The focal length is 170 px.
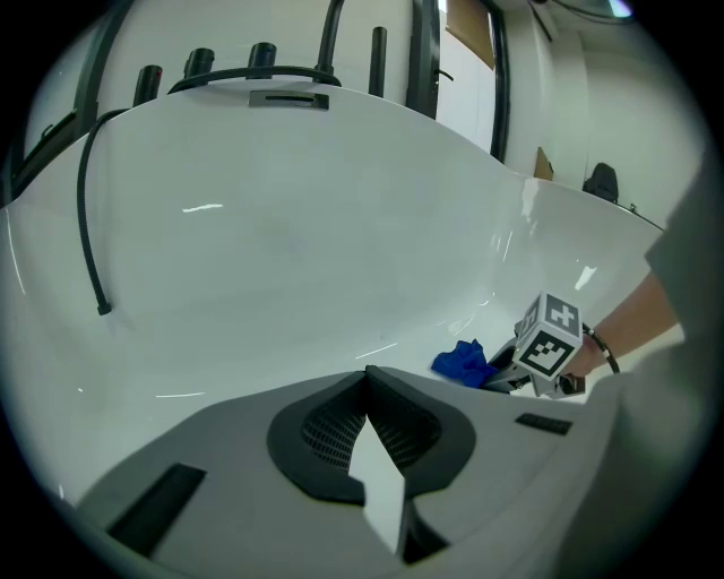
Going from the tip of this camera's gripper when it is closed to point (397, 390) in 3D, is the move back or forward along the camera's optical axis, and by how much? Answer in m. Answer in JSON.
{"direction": "back", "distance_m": 0.034}

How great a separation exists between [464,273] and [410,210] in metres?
0.24

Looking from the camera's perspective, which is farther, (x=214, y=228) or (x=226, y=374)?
(x=226, y=374)

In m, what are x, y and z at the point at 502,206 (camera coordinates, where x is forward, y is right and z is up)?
(0.408, 0.435, 0.257)

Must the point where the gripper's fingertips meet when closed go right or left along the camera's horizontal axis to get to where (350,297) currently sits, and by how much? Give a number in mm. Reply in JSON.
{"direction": "left", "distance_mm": 28}

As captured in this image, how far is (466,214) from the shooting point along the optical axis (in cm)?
35.0

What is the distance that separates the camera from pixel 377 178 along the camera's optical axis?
0.24 m

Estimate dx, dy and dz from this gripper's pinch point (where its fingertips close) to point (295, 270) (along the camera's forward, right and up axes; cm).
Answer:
(12.2, -10.2, 8.0)

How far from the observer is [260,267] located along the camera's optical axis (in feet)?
0.69

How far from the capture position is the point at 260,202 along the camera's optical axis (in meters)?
0.18

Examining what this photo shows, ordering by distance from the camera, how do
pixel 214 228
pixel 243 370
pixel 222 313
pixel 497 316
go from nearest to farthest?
pixel 214 228, pixel 222 313, pixel 243 370, pixel 497 316

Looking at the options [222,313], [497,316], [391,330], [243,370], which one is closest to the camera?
[222,313]

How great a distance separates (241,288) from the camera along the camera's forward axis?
8.04 inches

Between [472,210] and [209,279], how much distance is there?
535 mm

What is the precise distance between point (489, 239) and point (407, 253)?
314 millimetres

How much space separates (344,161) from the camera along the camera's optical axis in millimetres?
212

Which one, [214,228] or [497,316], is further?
[497,316]

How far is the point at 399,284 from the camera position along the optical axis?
324mm

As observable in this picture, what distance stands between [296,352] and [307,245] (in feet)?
0.57

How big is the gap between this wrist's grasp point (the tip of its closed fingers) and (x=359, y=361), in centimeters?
21.9

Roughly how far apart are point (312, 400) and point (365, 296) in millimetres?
235

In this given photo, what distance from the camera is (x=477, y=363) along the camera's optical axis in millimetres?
264

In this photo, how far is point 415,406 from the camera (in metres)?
0.06

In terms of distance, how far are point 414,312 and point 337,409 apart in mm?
320

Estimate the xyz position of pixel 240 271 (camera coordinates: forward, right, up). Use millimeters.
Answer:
(198, -162, 23)

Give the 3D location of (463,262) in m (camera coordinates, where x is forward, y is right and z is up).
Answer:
(0.394, 0.257, 0.068)

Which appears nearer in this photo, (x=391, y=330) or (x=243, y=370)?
(x=243, y=370)
